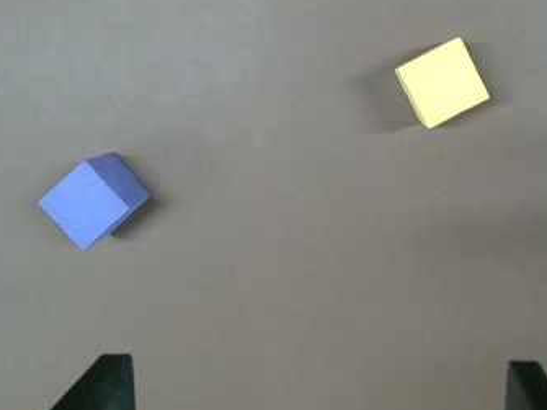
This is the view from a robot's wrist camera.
Q: Poking the blue block located at (97, 196) so it moves away from the image's vertical centre line: right or left side?
A: Right
Q: Sliding the camera sideways to get the blue block located at (97, 196) out of the shot quickest, which way should it move, left or right?
A: Right
